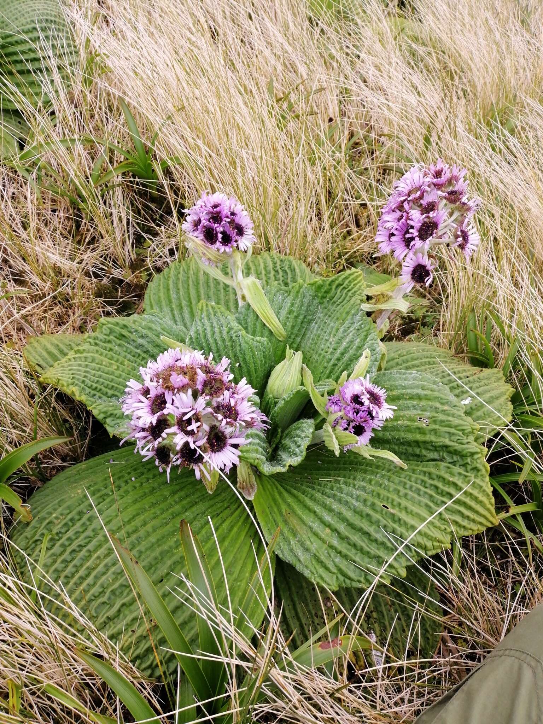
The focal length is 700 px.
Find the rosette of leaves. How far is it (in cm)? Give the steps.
Location: (284, 463)
Edge pixels: (30, 500), (508, 413)
Size in pixels = √((508 − 30)² + (500 − 413)²) = 486 px
True size ≈ 54.1 cm
Depth = focal length × true size ÷ size in pixels = 700 × 54.1 ÷ 486 = 77.9 cm
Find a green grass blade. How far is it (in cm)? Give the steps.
Location: (204, 600)
Edge pixels: (185, 520), (216, 691)
Size in pixels = √((216 − 185)² + (691 − 520)²) = 174 px
True size ≈ 17.0 cm
Depth = focal length × true size ÷ size in pixels = 700 × 17.0 ÷ 174 = 68.4 cm
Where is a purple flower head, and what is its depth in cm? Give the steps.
Location: (189, 413)
Edge pixels: (125, 391), (261, 427)
Size in pixels = √((261 − 125)² + (427 − 391)²) = 141 px
True size ≈ 13.3 cm
Depth = focal length × true size ÷ size in pixels = 700 × 13.3 ÷ 141 = 66.0 cm
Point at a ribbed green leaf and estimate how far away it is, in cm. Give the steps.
Location: (146, 541)
Edge pixels: (18, 526), (255, 567)
Size in pixels = √((255 − 18)² + (567 − 526)²) = 241 px
True size ≈ 25.8 cm
Depth = focal length × true size ÷ size in pixels = 700 × 25.8 ÷ 241 = 74.9 cm
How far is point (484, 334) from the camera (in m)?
1.06
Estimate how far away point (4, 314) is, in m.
1.07
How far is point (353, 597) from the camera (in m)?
0.78
